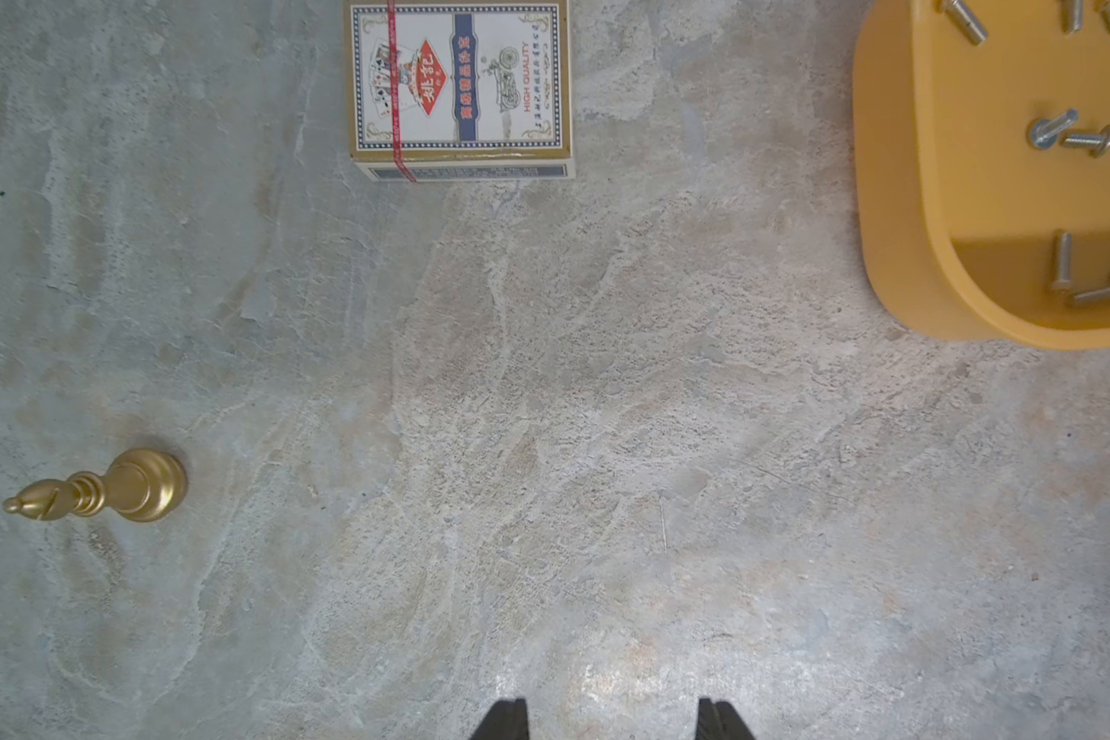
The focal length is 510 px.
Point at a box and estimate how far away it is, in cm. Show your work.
Location: (459, 92)
Endpoints: (350, 89), (569, 83)
Size in pixels = √((569 - 350)² + (89 - 83)²) = 219 px
Real size ≈ 8.4 cm
Depth = focal length · real size / size in pixels = 510 · 8.4 / 219 = 19.6 cm
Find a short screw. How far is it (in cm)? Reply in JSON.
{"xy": [952, 3], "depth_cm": 21.0}
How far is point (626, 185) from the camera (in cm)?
21.9
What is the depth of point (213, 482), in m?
0.221
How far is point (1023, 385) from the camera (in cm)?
22.5
